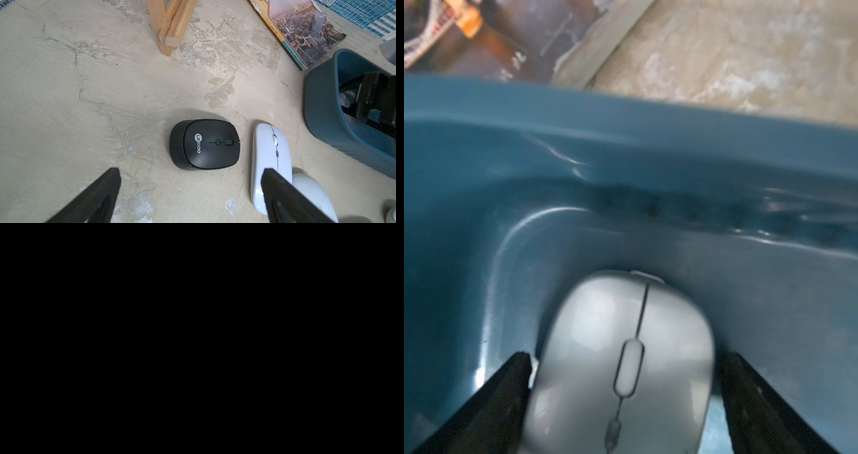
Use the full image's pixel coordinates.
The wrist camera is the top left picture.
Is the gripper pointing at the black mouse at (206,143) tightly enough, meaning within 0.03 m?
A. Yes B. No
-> B.
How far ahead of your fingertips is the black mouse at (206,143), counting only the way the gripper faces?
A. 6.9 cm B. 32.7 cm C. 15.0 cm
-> A.
